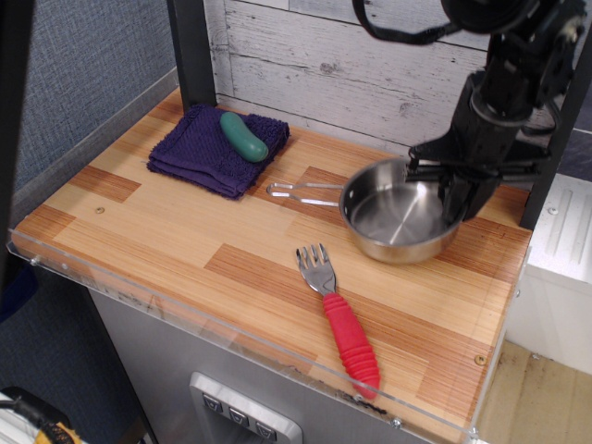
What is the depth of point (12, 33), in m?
0.12
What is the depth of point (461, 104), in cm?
40.9
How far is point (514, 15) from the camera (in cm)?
25.7
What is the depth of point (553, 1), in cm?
28.7
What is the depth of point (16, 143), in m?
0.14
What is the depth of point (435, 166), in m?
0.42
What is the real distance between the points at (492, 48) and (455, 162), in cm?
8.3
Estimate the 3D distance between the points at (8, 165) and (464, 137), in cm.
32.7
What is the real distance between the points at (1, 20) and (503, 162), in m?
0.35
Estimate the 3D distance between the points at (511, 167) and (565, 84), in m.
0.08
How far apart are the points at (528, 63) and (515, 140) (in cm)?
8.4
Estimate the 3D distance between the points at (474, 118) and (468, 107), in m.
0.02
